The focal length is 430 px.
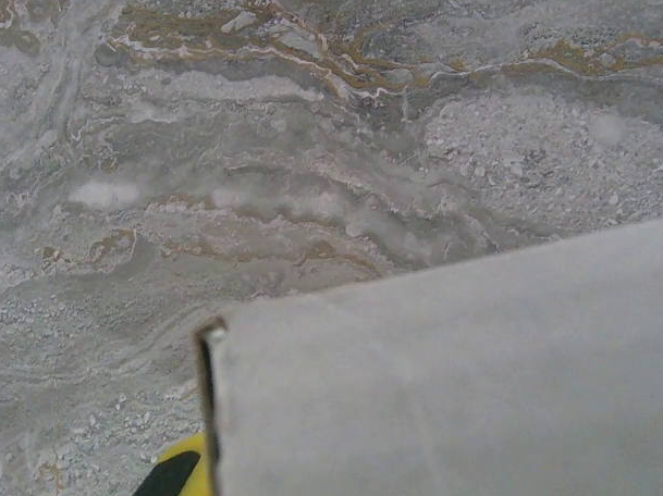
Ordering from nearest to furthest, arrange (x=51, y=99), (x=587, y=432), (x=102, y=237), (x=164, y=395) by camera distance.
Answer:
(x=587, y=432) < (x=164, y=395) < (x=102, y=237) < (x=51, y=99)

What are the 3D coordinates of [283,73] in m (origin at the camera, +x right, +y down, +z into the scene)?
(-0.020, -0.075, 0.182)

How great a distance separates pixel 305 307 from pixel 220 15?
0.14m

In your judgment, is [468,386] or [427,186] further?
[427,186]

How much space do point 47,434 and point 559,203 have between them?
8.17 inches

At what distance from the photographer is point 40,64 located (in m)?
0.21

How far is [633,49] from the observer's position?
0.16 meters

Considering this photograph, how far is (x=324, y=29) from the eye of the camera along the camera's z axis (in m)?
0.18

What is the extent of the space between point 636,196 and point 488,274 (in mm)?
58

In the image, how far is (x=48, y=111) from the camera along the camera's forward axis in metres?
0.20

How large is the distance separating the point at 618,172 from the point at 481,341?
0.08 m

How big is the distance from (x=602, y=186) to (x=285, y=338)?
12.5 cm

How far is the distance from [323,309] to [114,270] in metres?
0.09

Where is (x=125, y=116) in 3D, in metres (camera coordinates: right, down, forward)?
(-0.092, -0.059, 0.190)

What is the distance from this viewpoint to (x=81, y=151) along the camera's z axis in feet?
0.62

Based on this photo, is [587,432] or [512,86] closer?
[587,432]

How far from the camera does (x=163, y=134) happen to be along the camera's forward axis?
185mm

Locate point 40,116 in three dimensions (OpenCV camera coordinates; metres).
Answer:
(-0.137, -0.062, 0.199)

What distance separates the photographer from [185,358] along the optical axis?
15.9cm

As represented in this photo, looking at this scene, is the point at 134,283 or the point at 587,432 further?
the point at 134,283

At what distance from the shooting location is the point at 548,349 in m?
0.14

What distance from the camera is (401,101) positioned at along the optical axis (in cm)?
16.9

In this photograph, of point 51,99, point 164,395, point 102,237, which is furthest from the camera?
point 51,99
